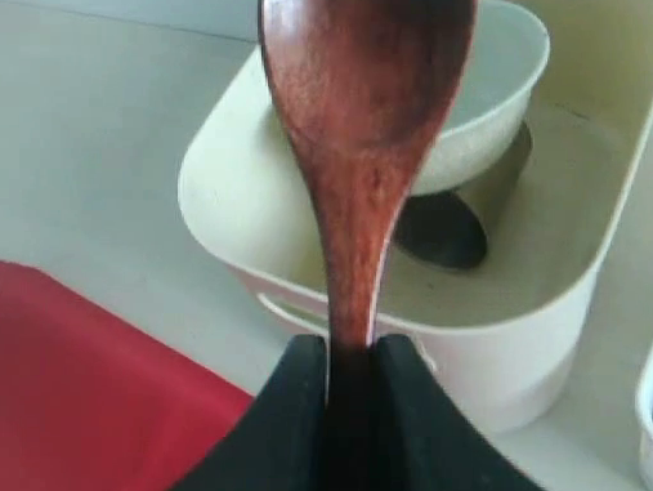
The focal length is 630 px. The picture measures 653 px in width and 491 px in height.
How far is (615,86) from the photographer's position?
37.1cm

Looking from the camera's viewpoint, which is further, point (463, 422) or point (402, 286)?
point (402, 286)

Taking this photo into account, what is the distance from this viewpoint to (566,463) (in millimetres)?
312

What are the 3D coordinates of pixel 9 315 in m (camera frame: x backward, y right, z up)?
(-0.438, -0.211, -0.046)

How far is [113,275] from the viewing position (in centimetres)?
44.5

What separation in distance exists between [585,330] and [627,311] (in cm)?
2.5

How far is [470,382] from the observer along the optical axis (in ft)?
0.820

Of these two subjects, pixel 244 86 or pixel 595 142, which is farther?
pixel 595 142

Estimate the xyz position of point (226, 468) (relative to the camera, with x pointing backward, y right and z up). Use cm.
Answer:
(-7.6, -1.2, -2.6)

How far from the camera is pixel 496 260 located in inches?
14.49

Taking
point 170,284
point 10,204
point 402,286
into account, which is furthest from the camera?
point 10,204

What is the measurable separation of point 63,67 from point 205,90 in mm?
163

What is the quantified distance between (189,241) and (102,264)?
6.5cm

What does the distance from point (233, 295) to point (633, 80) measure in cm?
27.1

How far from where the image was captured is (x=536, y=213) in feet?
1.238

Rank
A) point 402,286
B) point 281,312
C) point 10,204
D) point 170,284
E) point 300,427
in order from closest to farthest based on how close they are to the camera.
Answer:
1. point 300,427
2. point 281,312
3. point 402,286
4. point 170,284
5. point 10,204

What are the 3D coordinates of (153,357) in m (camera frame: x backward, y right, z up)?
(-0.393, -0.104, -0.067)

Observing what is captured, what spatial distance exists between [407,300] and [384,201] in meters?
0.273

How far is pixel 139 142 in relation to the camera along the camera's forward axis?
0.511 metres

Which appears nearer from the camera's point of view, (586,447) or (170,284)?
(586,447)

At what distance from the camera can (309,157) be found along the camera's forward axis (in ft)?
0.329

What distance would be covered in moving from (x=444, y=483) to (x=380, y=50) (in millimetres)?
64

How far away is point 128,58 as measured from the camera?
574mm
